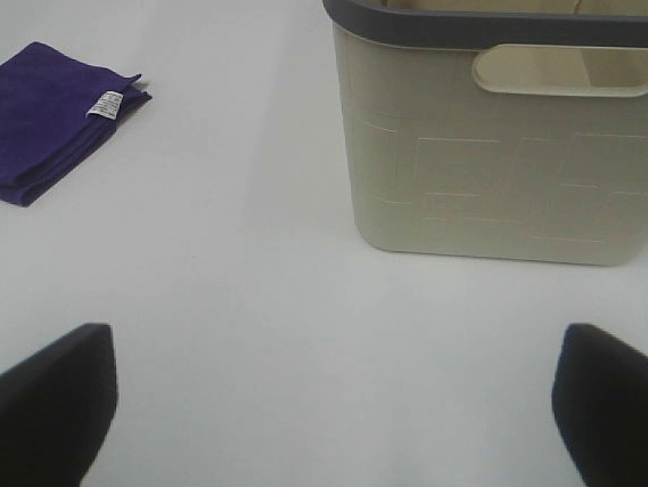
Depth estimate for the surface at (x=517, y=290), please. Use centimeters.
About 42 cm.
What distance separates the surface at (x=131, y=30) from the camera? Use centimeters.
About 64 cm.
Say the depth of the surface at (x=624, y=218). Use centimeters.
About 37 cm.
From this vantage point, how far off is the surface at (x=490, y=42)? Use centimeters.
About 27 cm.
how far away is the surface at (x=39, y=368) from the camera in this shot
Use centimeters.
About 10 cm.
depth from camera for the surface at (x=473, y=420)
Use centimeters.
About 36 cm.
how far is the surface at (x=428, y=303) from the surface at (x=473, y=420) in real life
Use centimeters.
About 9 cm.
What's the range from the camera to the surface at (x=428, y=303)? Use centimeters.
About 41 cm.
